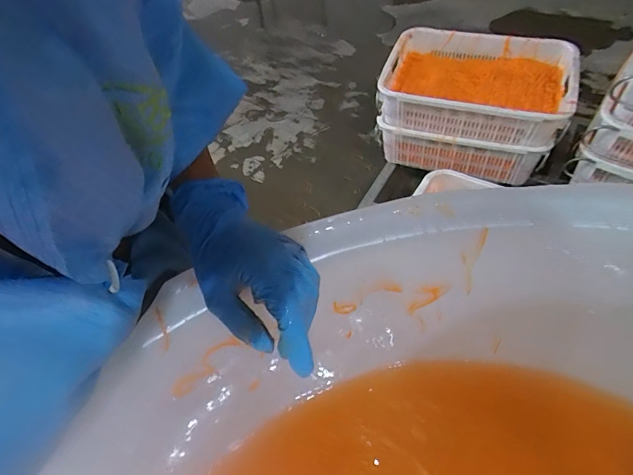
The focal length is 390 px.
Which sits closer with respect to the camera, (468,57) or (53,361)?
(53,361)

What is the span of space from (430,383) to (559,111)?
3.573 ft

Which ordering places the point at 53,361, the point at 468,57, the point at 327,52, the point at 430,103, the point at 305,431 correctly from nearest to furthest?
the point at 53,361
the point at 305,431
the point at 430,103
the point at 468,57
the point at 327,52

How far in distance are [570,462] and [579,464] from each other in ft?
0.03

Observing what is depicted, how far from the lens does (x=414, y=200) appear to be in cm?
36.6

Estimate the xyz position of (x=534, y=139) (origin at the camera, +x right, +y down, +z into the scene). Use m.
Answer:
(0.723, -0.326, 1.306)

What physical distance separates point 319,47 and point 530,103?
1.42 m

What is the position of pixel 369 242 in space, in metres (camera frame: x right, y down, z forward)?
(0.051, 0.004, 0.377)

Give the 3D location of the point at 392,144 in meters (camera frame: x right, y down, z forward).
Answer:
(0.290, -0.356, 1.501)

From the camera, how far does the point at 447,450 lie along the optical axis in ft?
1.71

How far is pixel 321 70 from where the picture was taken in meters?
2.36

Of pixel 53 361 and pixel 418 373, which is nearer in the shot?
pixel 53 361

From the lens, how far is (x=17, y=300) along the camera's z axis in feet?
0.56

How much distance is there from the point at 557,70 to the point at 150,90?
168.9cm

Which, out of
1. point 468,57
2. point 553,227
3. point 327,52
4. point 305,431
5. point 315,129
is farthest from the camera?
point 327,52

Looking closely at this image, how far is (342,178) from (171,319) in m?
1.52

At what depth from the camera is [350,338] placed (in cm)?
48.2

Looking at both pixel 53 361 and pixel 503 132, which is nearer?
pixel 53 361

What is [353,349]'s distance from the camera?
0.50 metres

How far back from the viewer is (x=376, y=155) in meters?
1.77

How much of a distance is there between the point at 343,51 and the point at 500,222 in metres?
2.17

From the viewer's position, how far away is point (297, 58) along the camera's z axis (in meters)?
2.44

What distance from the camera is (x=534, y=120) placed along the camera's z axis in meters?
1.24
